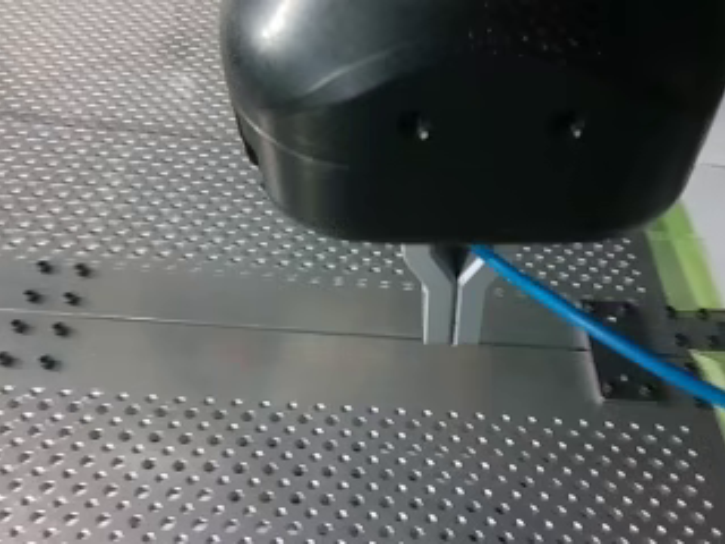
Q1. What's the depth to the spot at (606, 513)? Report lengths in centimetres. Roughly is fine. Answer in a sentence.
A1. Looking through the camera, the spot at (606, 513) is about 47 centimetres away.

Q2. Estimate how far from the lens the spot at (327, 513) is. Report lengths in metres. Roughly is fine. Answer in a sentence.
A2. The distance from the camera to the spot at (327, 513) is 0.45 metres.

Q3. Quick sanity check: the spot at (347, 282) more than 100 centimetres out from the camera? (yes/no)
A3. No

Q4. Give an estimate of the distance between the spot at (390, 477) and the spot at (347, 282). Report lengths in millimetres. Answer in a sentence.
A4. The distance separating the spot at (390, 477) and the spot at (347, 282) is roughly 179 millimetres.

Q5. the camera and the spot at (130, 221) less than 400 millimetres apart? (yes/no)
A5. No

